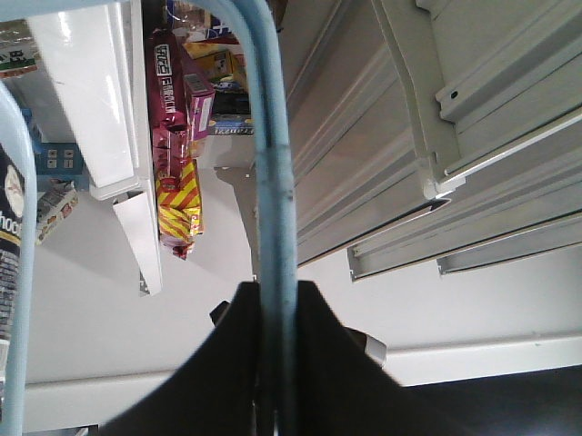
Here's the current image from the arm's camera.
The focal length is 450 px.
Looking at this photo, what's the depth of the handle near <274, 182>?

4.0 inches

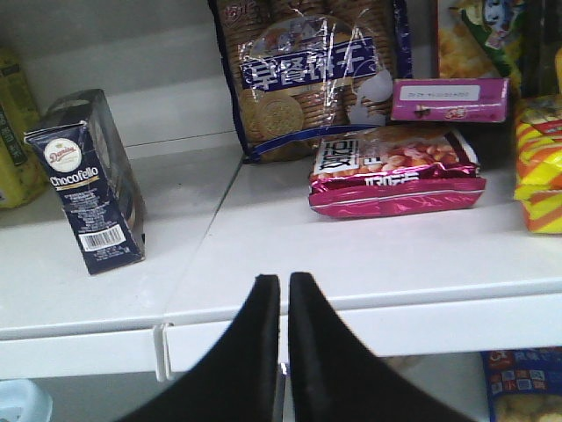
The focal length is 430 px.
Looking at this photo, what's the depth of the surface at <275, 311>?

3.8 inches

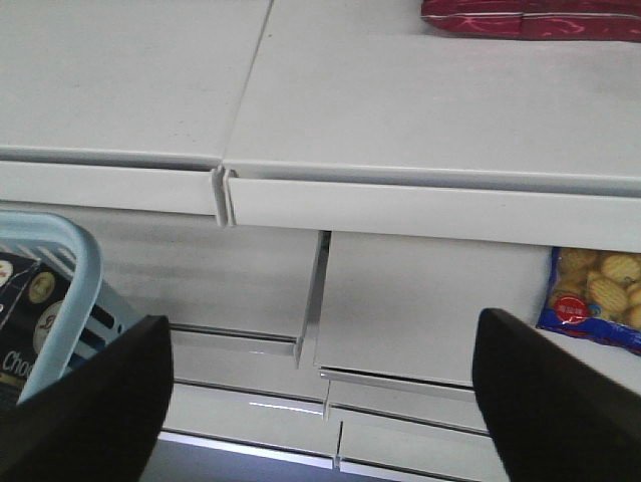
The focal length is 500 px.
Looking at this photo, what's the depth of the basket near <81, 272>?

11.7 inches

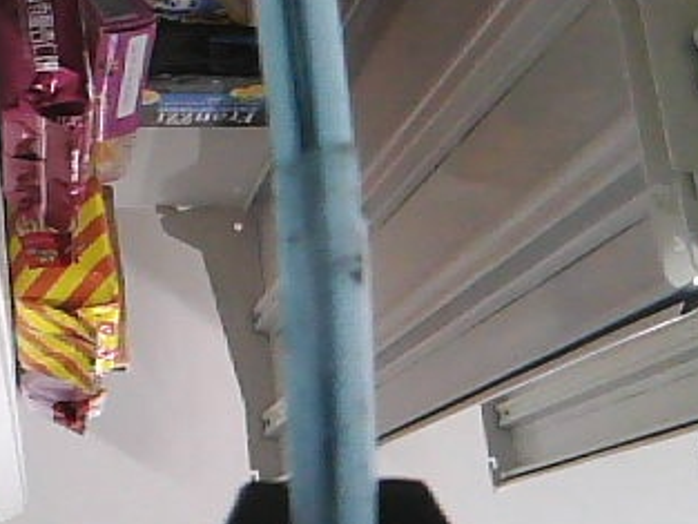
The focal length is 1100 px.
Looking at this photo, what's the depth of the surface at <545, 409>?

45.7 inches

